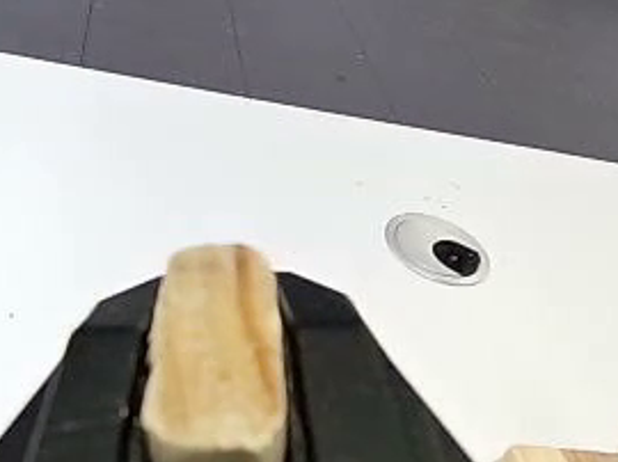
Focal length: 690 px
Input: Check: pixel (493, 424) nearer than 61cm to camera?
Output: yes
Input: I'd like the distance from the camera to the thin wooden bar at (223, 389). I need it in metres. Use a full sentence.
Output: From where the picture was taken, the thin wooden bar at (223, 389) is about 0.067m away.
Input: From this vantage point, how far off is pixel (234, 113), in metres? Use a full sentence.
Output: Pixel (234, 113) appears at a camera distance of 0.447m.
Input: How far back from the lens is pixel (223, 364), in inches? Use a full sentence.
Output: Relative to the camera, pixel (223, 364) sits at a depth of 2.7in.
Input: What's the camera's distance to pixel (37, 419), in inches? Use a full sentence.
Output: Pixel (37, 419) lies at roughly 2.5in from the camera.
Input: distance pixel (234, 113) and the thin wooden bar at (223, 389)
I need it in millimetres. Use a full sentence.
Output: distance from pixel (234, 113) to the thin wooden bar at (223, 389) is roughly 393mm
